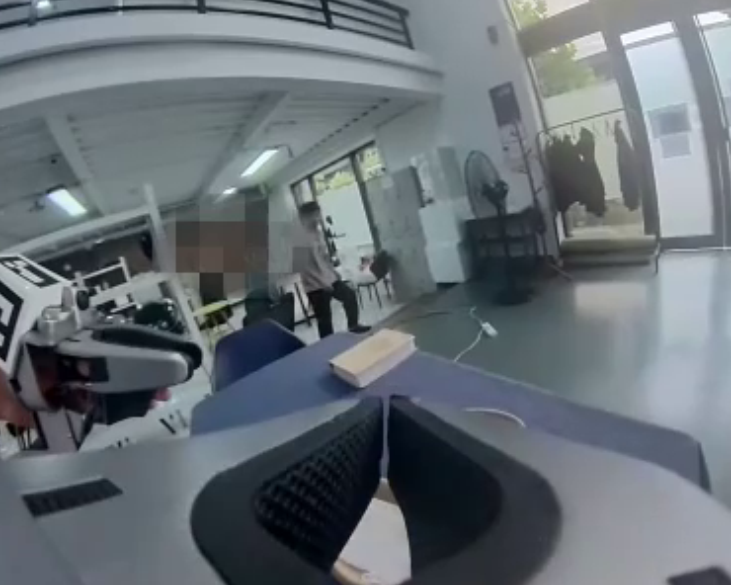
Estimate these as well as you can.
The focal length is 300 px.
**Question:** Find the distance between point x=407, y=168 and the camera.
**Answer:** 3.54 m.

**Question:** Determine whether point x=455, y=198 is positioned farther from the camera than point x=172, y=32. (Y/N)
**Answer:** Y.

**Question:** For my depth test, please say which of point x=461, y=309 and point x=247, y=87 is the farther object.
**Answer:** Point x=461, y=309.

**Question:** From where this photo was taken, how far away is point x=119, y=275?
**Answer:** 5.05 m.

**Question:** Find the depth of point x=151, y=141.
**Answer:** 2.67 m.

**Question:** If you measured straight from point x=172, y=32 to point x=455, y=198 with a ruler, what would you get?
**Answer:** 3.22 m.

